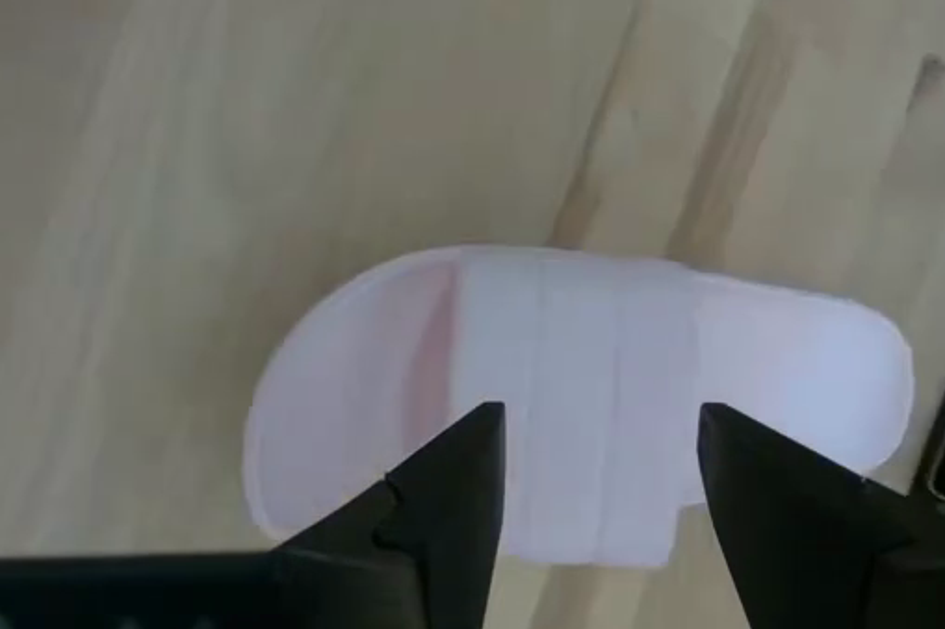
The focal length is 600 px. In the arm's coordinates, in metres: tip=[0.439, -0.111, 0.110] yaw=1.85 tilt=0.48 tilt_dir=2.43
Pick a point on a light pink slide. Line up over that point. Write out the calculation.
Light pink slide: pixel (578, 399)
Going straight down, the gripper lands at: (500, 378)
Gap right in the picture ≈ 0.022 m
Gap up in the picture ≈ -0.007 m
Picture right, in the arm's axes = (cos(yaw), sin(yaw)) = (cos(1.85), sin(1.85)) = (-0.276, 0.961)
Picture up, in the arm's axes = (-sin(yaw), cos(yaw)) = (-0.961, -0.276)
Move = gap right × picture right + gap up × picture up = 0.022 × (-0.276, 0.961) + (-0.007) × (-0.961, -0.276) = (0.001, 0.023) m
Target = tip + move = (0.439, -0.111) + (0.001, 0.023) = (0.440, -0.088) m
Length of the move = √(0.001² + 0.023²) = 0.023 m
Lined up already (within 0.02 m)? 0.023 ≥ 0.02, so no
